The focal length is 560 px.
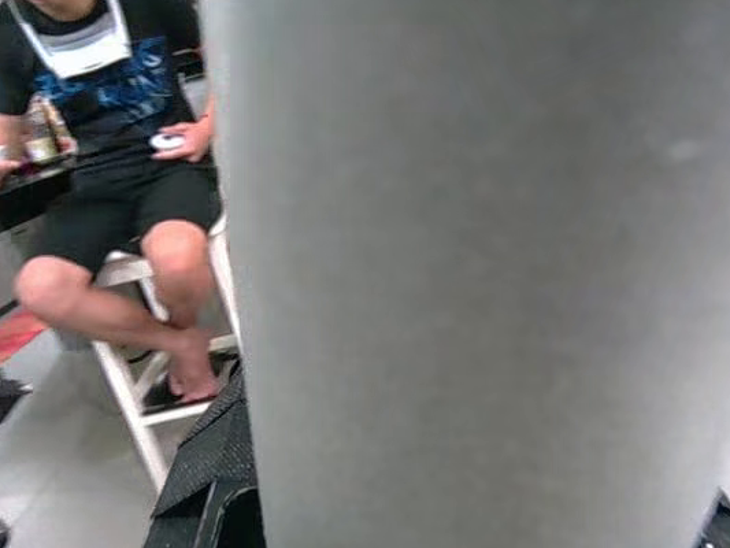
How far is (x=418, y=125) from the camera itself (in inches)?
1.59

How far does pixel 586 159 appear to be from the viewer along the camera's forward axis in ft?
0.13

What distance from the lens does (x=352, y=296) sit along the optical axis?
48 millimetres

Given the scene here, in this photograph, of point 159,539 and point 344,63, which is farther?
point 159,539

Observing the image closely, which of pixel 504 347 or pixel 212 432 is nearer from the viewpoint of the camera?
pixel 504 347

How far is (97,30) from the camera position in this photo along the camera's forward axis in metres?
1.14

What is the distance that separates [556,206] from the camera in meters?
0.04

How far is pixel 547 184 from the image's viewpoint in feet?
0.14

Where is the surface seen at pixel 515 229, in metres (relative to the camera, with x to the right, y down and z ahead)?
(0.012, -0.003, 0.043)

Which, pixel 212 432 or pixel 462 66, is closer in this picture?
pixel 462 66

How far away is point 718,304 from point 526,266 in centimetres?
1.7

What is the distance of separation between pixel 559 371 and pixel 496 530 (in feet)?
0.06

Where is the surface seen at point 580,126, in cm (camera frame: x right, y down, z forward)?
(1.6, -1.1, 4.0)

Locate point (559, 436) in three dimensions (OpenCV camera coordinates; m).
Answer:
(0.018, 0.015, 0.051)

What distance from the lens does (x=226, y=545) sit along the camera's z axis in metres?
0.06

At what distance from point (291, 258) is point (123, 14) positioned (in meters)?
1.32

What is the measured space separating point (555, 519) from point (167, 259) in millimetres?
1216

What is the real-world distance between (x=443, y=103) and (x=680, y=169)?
19mm

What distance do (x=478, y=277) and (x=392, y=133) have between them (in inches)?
0.53

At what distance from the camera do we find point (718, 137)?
0.132 feet

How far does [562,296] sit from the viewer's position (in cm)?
4.5
